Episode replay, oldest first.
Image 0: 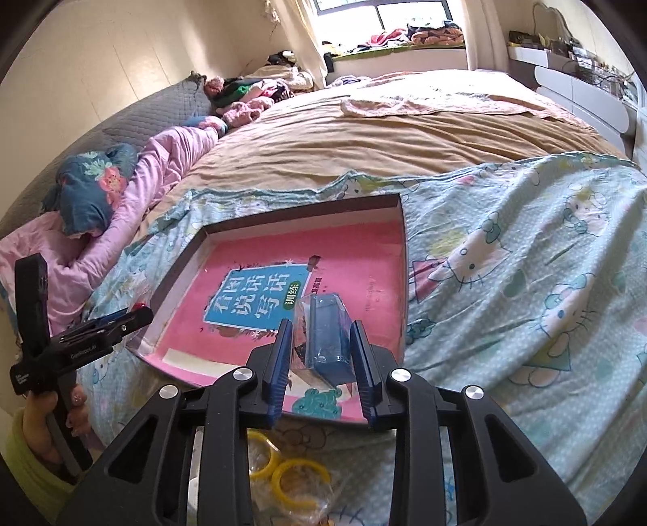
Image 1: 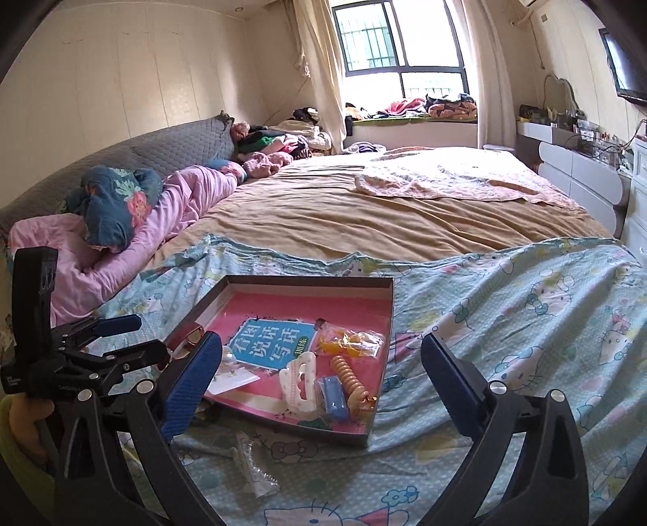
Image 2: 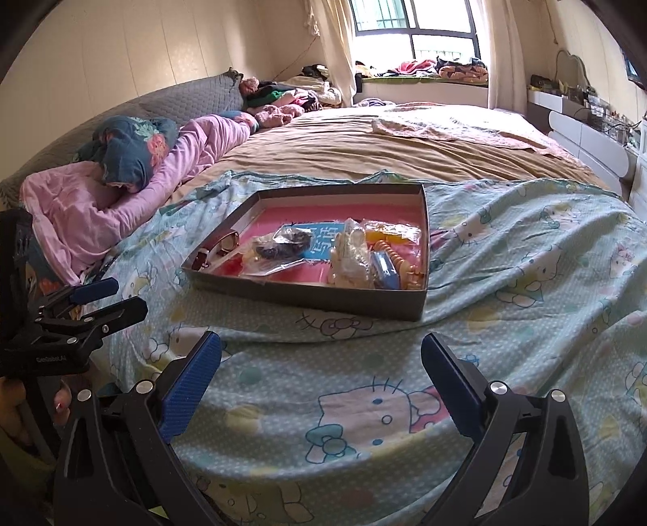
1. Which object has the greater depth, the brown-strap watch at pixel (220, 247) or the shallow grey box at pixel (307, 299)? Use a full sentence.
Of the two, the brown-strap watch at pixel (220, 247) and the shallow grey box at pixel (307, 299), the farther is the brown-strap watch.
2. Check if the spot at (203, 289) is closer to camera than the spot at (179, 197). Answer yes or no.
Yes.
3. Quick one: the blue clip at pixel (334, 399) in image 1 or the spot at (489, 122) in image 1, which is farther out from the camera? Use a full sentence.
Between the spot at (489, 122) in image 1 and the blue clip at pixel (334, 399) in image 1, the greater distance from the camera belongs to the spot at (489, 122) in image 1.
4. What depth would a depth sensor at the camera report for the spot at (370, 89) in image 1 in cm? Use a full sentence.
The spot at (370, 89) in image 1 appears at a camera distance of 262.8 cm.
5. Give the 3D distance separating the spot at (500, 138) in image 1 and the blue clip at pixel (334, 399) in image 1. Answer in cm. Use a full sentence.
The distance separating the spot at (500, 138) in image 1 and the blue clip at pixel (334, 399) in image 1 is roughly 282.9 cm.
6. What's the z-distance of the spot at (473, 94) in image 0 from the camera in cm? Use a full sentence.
The z-distance from the camera to the spot at (473, 94) in image 0 is 54.4 cm.
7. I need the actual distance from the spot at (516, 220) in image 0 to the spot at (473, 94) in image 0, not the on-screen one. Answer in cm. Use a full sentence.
The distance separating the spot at (516, 220) in image 0 and the spot at (473, 94) in image 0 is roughly 67.7 cm.
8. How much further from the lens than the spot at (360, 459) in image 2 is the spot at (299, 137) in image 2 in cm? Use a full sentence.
Measured from the camera, the spot at (299, 137) in image 2 sits behind the spot at (360, 459) in image 2 by 84.4 cm.
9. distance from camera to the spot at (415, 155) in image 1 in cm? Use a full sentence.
The spot at (415, 155) in image 1 has a depth from the camera of 123.6 cm.
